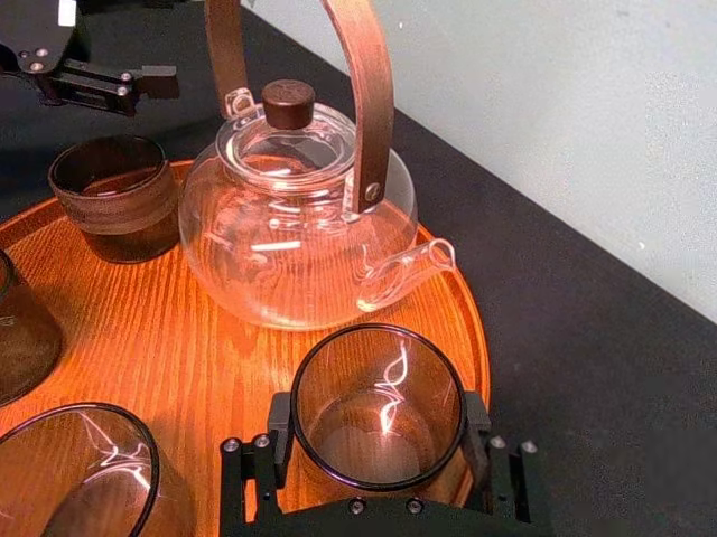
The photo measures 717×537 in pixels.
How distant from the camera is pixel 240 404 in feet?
0.77

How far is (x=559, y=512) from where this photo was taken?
0.20m

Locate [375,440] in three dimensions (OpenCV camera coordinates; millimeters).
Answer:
(7, 75, 200)

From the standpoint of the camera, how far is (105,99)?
24.9 cm

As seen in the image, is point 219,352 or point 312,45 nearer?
point 219,352

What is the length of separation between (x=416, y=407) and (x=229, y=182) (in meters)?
0.15

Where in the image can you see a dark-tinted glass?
(378, 386)

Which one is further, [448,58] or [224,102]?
[448,58]

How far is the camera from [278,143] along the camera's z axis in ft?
0.75

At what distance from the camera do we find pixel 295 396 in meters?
0.17

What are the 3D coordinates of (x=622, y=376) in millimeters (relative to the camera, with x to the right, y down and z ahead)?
(153, 59, 256)

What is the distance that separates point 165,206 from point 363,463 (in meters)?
0.20

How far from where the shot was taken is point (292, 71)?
1.756 ft

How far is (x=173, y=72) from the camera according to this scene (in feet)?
0.84

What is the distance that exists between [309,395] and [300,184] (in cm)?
10.1

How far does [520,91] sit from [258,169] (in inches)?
9.09

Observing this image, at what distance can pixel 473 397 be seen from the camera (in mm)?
173

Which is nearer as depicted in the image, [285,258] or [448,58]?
[285,258]
